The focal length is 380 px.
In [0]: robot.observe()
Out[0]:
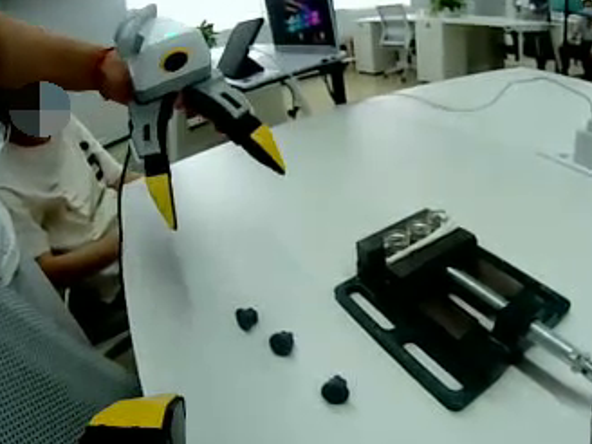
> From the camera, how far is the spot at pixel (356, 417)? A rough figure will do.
Roughly 22 cm.
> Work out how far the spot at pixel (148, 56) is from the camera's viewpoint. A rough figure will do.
Roughly 29 cm.
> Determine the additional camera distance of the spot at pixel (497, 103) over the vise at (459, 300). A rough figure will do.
Roughly 44 cm.
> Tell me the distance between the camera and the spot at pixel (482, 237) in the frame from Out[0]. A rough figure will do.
Roughly 35 cm.
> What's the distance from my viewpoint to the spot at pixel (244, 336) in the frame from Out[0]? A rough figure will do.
Roughly 31 cm.
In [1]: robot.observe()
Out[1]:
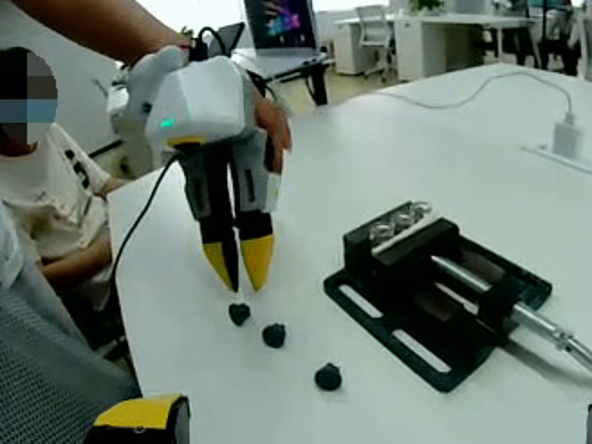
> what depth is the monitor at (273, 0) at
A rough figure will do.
Roughly 87 cm.
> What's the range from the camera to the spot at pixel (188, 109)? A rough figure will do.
Roughly 25 cm.
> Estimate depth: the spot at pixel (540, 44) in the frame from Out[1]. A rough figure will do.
Roughly 304 cm.
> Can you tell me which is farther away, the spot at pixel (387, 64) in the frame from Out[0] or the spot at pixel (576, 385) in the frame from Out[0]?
The spot at pixel (387, 64) in the frame from Out[0].
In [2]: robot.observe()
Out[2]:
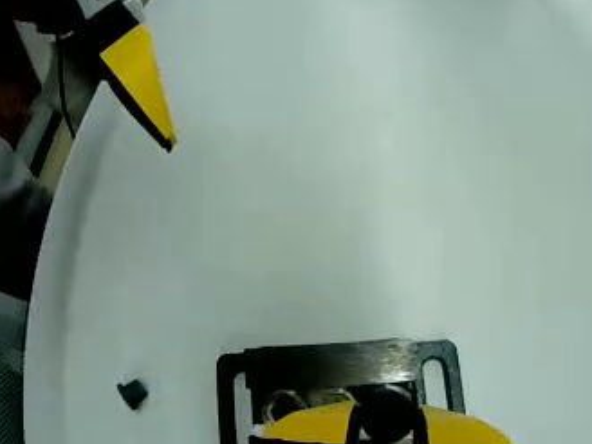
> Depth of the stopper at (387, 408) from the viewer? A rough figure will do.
Roughly 11 cm.
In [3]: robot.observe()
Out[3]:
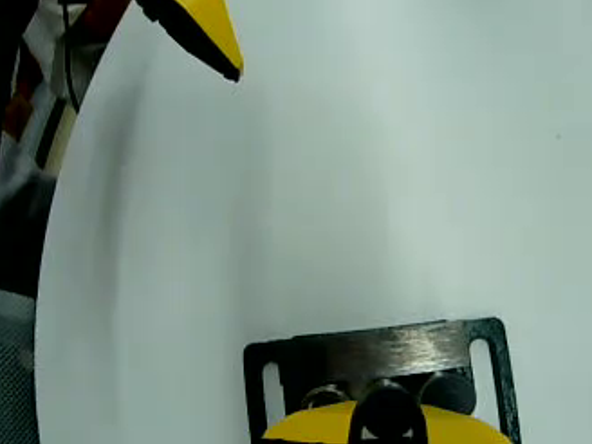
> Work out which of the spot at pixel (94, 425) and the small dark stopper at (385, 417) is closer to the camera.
The small dark stopper at (385, 417).
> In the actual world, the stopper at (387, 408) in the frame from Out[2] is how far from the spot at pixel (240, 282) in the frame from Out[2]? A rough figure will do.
Roughly 14 cm.
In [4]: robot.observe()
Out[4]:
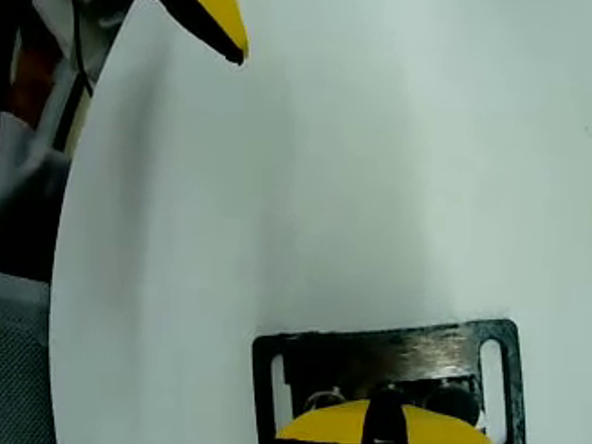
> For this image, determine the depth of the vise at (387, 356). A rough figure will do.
Roughly 14 cm.
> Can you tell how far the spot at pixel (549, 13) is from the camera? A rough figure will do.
Roughly 22 cm.
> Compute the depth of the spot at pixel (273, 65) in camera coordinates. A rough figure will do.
Roughly 26 cm.
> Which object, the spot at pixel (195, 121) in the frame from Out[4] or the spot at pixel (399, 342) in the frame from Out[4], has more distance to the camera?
The spot at pixel (195, 121) in the frame from Out[4].
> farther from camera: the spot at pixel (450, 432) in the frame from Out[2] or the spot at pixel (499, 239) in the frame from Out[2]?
The spot at pixel (499, 239) in the frame from Out[2].
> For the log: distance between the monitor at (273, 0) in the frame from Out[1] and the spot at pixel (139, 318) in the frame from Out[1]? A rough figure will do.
Roughly 83 cm.
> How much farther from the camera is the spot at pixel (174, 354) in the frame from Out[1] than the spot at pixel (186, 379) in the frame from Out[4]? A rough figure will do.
10 cm.
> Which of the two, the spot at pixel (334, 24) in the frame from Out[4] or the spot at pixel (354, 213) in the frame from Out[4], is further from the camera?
The spot at pixel (334, 24) in the frame from Out[4].
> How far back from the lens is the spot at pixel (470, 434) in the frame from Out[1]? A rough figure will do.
Roughly 19 cm.
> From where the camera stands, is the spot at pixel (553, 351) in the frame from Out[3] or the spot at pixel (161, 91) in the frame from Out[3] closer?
The spot at pixel (553, 351) in the frame from Out[3].
